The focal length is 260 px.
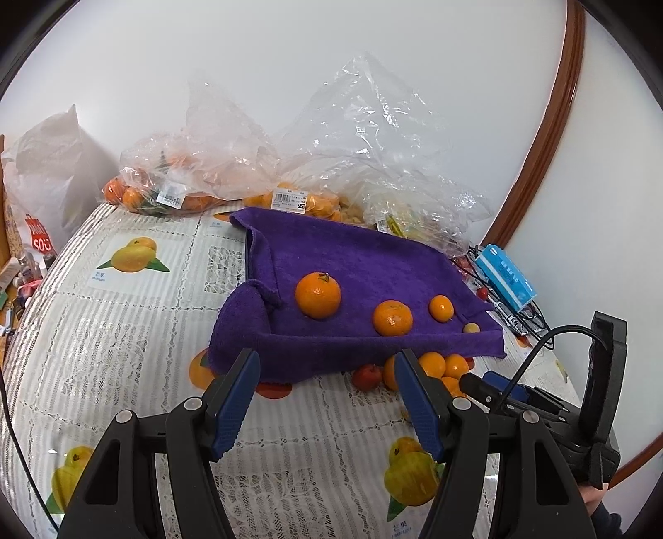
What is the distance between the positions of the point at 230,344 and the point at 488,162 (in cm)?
72.9

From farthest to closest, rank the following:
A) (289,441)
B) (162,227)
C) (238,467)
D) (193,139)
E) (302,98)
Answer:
(302,98) > (162,227) > (193,139) > (289,441) > (238,467)

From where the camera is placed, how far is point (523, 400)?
0.18 m

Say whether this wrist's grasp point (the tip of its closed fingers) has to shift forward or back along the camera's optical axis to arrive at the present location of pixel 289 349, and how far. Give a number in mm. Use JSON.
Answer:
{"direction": "forward", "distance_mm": 46}

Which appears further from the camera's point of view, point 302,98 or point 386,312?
point 302,98

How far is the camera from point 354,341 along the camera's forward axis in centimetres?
20.0

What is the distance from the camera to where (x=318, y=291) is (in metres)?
0.23

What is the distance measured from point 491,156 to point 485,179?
2.87 inches

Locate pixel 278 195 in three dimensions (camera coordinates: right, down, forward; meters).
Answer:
(-0.078, -0.148, 0.379)

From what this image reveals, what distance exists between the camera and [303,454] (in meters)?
0.15

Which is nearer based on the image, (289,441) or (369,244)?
(289,441)

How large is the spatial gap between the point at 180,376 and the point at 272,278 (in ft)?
0.44

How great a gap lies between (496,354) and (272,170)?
402mm

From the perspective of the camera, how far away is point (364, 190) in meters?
0.38

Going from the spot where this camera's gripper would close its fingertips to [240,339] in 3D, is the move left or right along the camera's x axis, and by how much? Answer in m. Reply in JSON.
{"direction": "left", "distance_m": 0.061}

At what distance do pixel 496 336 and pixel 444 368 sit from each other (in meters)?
0.13

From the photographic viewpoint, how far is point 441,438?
0.06m

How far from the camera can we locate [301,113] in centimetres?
27.2

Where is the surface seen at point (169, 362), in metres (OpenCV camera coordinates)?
(-0.121, 0.057, 0.162)

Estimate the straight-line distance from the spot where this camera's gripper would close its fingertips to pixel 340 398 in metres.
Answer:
0.09

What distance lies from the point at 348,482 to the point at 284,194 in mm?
382

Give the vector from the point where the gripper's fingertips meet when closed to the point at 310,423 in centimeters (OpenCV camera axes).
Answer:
(-1.2, 6.6, 4.1)

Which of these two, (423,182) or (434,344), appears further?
(423,182)

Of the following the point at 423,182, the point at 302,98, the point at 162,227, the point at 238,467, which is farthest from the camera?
the point at 302,98

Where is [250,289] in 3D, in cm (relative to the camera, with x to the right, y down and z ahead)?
(-6.2, 0.1, 19.9)

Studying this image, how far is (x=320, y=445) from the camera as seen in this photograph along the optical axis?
0.521ft

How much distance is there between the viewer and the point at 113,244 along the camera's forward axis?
21.7 centimetres
